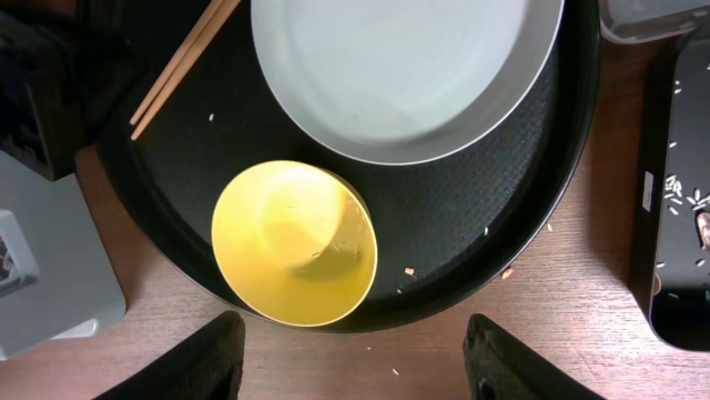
the black tray at pixel [494, 187] lateral offset from jaws = 9.8 centimeters right
the yellow bowl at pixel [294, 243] lateral offset from jaws = 4.7 centimeters left
forward gap from fingertips along the gripper's pointing direction to the black tray at pixel [494, 187] = 16.1 centimeters
the yellow bowl forward separation from the jaw tips along the gripper's pointing direction = 17.7 centimeters
